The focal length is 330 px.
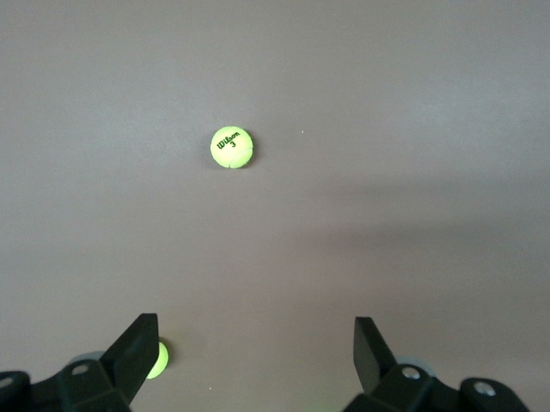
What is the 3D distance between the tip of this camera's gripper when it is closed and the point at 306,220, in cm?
44.9

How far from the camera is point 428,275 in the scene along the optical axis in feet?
2.050

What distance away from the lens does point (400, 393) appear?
0.314 ft

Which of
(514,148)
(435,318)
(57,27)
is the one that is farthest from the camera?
(435,318)

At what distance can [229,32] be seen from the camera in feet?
1.815

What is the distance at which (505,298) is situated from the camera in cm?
63.4

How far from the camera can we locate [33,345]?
64.3 centimetres

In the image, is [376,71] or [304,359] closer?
[376,71]

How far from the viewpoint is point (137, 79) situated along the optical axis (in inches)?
22.24

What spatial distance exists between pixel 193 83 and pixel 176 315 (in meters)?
0.427

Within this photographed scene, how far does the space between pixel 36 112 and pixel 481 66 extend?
2.530 ft

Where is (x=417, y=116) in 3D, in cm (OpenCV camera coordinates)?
(24.3, -16.3, 57.7)

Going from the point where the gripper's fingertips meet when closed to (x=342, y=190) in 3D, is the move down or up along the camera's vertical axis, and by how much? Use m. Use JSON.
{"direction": "up", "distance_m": 0.097}

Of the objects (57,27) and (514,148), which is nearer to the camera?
(57,27)

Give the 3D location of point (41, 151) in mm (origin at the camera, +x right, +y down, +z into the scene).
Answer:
(-417, -103, 583)

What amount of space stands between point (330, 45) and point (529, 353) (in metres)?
0.700

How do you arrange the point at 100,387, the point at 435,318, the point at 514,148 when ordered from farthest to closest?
the point at 435,318 → the point at 514,148 → the point at 100,387

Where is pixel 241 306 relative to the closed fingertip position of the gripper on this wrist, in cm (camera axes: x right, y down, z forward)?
(-5.9, 12.3, 46.9)

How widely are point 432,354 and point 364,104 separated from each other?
1.634 feet

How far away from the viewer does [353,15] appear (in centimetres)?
54.9

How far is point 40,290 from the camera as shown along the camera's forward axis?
625 millimetres

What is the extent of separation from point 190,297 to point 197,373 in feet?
0.529

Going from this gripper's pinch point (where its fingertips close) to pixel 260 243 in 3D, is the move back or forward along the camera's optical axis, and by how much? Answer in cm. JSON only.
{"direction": "forward", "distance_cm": 44.9}

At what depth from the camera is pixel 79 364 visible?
0.107m

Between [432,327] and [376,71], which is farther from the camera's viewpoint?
[432,327]

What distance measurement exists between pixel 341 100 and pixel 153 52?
329 millimetres

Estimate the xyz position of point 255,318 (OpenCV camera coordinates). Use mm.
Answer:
(-42, 208, 637)
